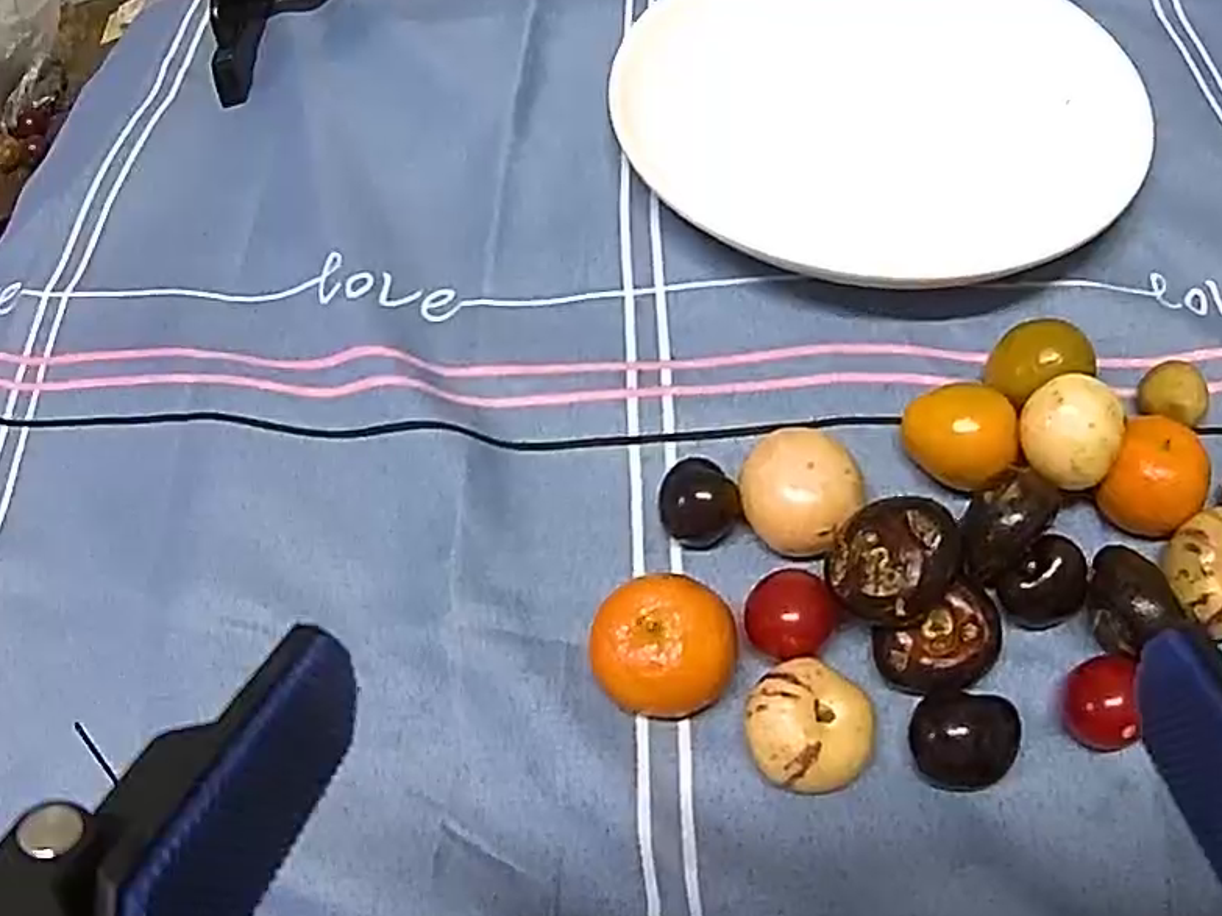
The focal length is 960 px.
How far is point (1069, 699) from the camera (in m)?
0.28
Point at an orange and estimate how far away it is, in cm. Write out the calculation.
Position in the image: (660, 643)
Edge pixels: (589, 646), (735, 646)
Apparent size = 735 - 589 = 146 px
Real size ≈ 4.5 cm
Distance = focal length · real size / apparent size = 960 · 4.5 / 146 = 29.6 cm
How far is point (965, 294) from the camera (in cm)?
39.8
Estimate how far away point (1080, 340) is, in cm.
34.6
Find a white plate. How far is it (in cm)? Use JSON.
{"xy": [868, 114], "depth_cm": 46.0}
